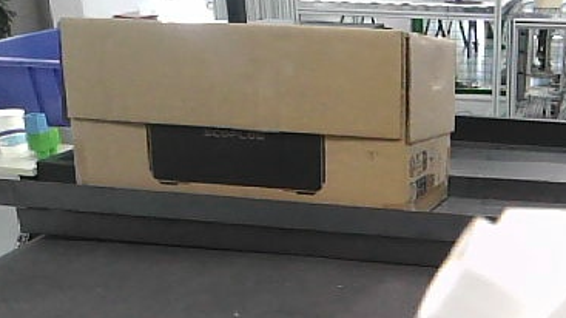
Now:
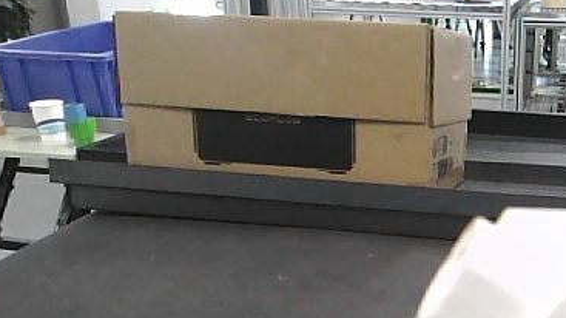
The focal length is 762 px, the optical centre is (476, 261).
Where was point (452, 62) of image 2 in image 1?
[432, 71]
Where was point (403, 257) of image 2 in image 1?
[377, 287]
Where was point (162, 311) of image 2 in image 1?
out of view
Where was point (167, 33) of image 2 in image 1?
[116, 41]
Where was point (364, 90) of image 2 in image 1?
[334, 103]
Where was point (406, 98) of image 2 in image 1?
[380, 111]
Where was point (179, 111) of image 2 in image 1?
[132, 127]
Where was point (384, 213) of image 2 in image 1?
[357, 238]
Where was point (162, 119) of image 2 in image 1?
[113, 135]
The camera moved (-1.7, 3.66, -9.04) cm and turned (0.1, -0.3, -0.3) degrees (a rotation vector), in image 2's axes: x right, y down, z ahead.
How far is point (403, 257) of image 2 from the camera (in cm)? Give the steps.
Same point in image 1: (377, 287)
Lens distortion: small
Without the rotation = (377, 287) rotated by (-0.1, 0.3, 0.3) degrees = (381, 288)
Disparity in y = 288 - 257 = 31 px
Pixels from centre = 288 - 261 = 27 px
Depth = (focal length * move down - pixels from centre * move ahead) / disparity = (762 * 3.66 - 27 * (-9.04)) / 31 = (2788.92 - (-244.08)) / 31 = 3033 / 31 = 97.8 cm
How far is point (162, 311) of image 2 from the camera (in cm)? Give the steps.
Same point in image 1: out of view, so can't triangulate
Depth by eye ≈ 84.9 cm
